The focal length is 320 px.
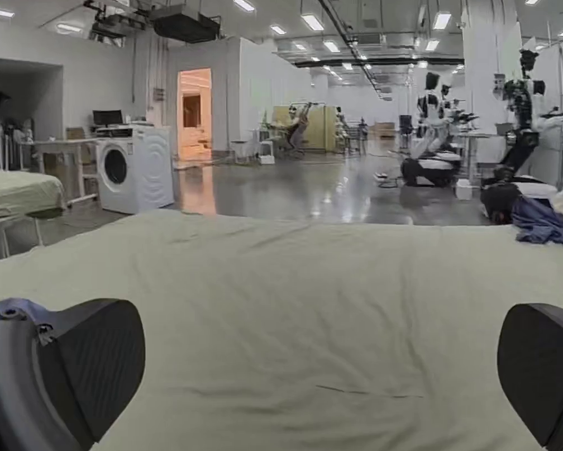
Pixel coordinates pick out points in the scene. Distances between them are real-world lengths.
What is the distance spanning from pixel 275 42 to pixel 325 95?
1.978 metres

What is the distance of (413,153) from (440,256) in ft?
11.889

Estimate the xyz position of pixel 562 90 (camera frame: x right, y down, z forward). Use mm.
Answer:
(3011, -1285, 2249)

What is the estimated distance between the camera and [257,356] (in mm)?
498

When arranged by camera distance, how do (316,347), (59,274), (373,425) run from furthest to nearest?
(59,274), (316,347), (373,425)

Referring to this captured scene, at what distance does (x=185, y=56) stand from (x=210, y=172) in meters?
3.624

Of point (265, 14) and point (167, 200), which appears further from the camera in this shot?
point (265, 14)

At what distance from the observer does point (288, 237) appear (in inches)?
40.50

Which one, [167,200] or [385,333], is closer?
[385,333]

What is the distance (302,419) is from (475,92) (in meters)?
6.281

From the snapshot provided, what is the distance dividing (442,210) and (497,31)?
450.8cm

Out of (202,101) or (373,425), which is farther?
(202,101)

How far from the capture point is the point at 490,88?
4.617 metres

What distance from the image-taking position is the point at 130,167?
2.741 metres

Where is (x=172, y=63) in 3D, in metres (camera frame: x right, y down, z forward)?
(-2.941, -3.972, 7.137)

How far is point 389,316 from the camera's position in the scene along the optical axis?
577 millimetres

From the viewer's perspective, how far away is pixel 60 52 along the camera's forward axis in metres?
5.139

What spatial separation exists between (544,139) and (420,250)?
3568 mm

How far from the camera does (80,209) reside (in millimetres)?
3008

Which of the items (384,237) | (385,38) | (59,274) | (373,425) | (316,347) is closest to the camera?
(373,425)

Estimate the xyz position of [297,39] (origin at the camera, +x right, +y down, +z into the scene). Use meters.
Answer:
(0.326, -4.687, 7.083)

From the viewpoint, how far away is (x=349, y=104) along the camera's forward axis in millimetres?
7198

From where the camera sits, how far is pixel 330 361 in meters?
0.477
